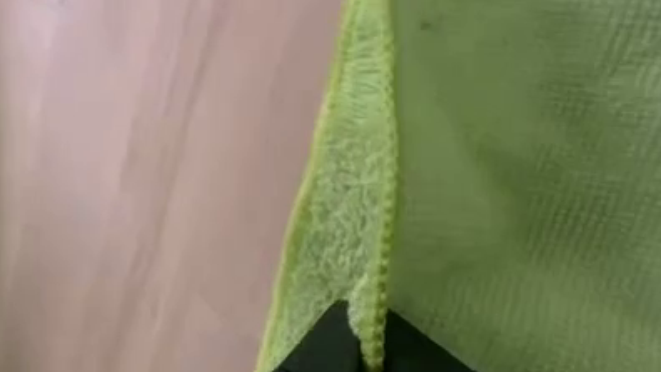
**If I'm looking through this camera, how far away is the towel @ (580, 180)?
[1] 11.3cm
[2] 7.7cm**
[1]

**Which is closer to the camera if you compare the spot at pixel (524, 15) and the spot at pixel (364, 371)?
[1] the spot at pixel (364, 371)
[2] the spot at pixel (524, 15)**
[1]

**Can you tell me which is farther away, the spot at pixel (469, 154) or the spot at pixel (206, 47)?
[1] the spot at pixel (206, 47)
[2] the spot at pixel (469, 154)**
[1]

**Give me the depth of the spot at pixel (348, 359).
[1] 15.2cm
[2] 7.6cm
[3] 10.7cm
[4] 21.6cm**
[2]

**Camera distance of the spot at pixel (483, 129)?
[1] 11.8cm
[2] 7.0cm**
[1]

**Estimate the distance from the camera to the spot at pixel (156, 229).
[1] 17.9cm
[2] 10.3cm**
[1]

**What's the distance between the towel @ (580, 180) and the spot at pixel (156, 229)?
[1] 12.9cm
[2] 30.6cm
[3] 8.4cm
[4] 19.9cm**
[1]

